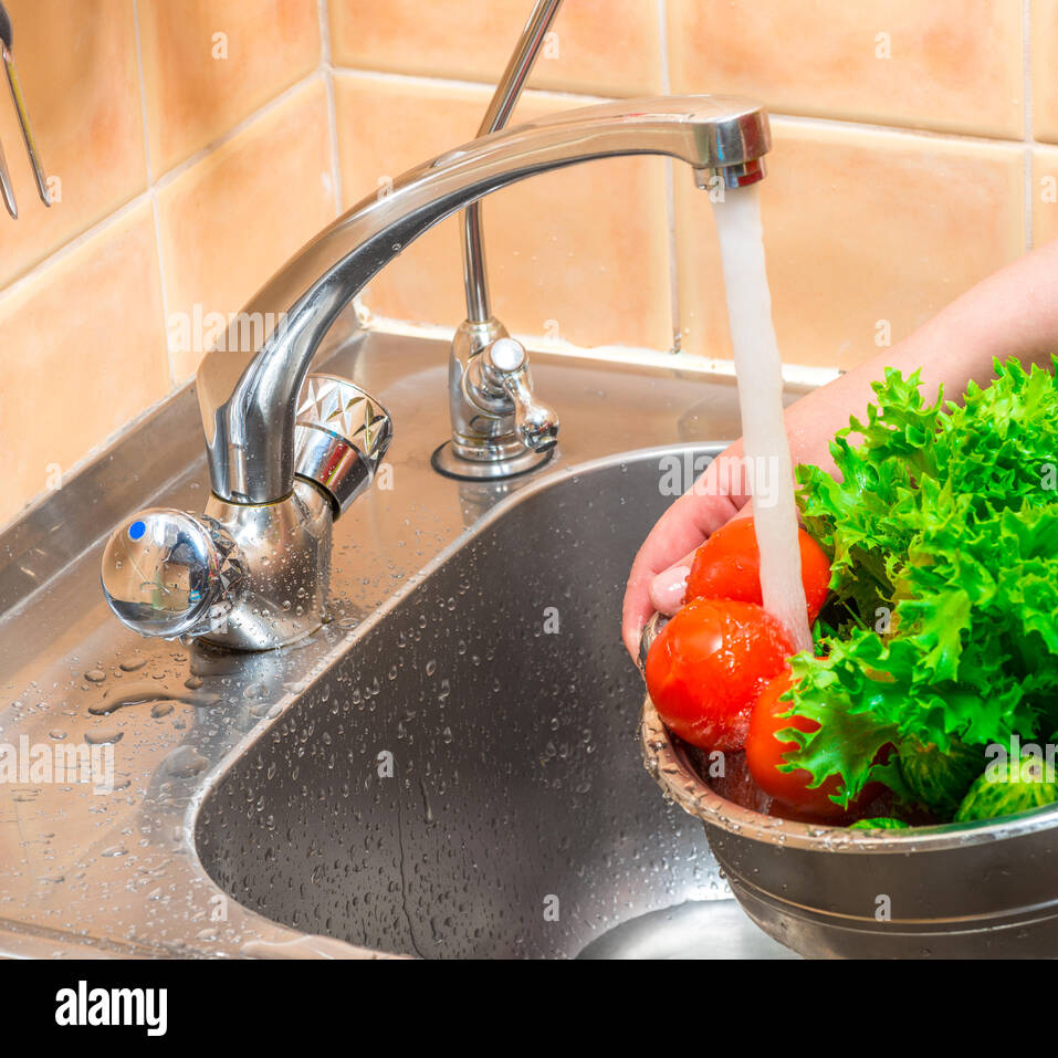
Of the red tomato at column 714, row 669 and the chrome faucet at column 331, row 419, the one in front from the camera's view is the red tomato.
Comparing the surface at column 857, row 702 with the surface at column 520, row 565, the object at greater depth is the surface at column 520, row 565.
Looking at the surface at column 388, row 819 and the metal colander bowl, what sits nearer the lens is the metal colander bowl.
